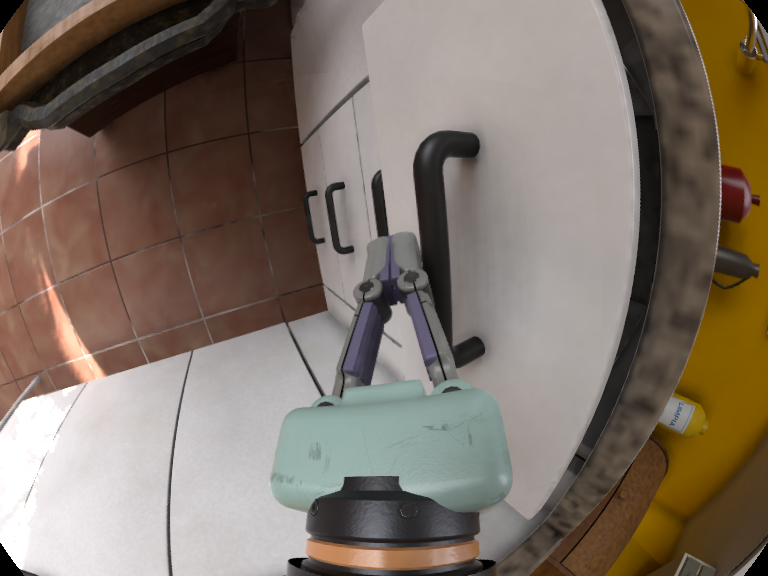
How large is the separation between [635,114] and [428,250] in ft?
1.574

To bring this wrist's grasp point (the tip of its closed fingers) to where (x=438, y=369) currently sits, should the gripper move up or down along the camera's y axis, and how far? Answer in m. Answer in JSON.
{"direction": "down", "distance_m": 0.034}

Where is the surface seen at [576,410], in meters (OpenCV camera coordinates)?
(0.089, 0.056, 0.098)

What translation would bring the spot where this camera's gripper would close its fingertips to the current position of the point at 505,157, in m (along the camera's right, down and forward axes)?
(0.047, -0.045, -0.027)

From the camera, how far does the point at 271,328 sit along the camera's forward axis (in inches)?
26.92

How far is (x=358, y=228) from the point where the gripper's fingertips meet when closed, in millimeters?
313

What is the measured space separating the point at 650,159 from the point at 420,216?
46.8 centimetres

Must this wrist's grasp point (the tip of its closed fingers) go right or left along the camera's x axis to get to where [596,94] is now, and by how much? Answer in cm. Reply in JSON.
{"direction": "right", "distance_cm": 6.6}

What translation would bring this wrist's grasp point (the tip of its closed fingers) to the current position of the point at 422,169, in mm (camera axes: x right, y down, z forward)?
(11, -37, -25)

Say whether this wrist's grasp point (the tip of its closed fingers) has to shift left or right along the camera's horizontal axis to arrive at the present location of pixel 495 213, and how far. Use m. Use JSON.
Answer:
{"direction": "right", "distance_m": 0.046}

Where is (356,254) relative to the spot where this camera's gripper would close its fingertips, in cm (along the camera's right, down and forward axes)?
(-5.1, -4.6, 33.5)

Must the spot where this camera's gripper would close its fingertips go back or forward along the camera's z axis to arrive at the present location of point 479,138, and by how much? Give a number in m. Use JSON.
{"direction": "back", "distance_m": 0.018}

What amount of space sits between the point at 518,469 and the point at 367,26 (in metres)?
0.335

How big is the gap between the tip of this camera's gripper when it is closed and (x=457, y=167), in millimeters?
60

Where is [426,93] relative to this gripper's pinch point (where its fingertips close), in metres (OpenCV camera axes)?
(0.019, -0.098, -0.001)

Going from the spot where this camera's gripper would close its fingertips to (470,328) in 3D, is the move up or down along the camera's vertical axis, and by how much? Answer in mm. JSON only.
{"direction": "down", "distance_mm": 34}

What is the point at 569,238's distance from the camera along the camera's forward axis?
0.088 m

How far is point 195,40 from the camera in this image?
23.5cm

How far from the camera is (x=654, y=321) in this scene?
0.273 feet

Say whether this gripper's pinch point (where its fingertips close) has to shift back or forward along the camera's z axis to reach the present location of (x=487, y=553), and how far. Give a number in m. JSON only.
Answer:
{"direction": "forward", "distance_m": 0.034}
